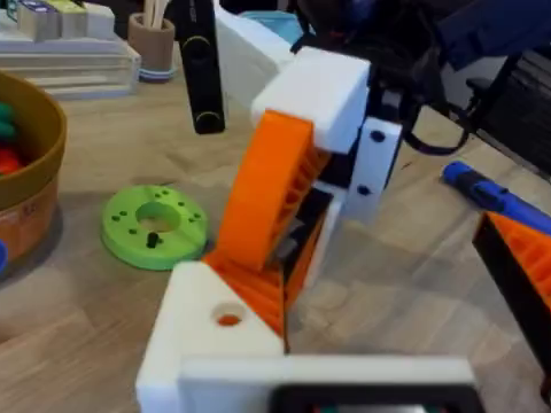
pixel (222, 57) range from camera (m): 0.296
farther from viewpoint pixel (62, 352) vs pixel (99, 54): pixel (99, 54)
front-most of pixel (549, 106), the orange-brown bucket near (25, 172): orange-brown bucket near (25, 172)
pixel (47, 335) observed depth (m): 0.267
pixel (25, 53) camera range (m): 0.438
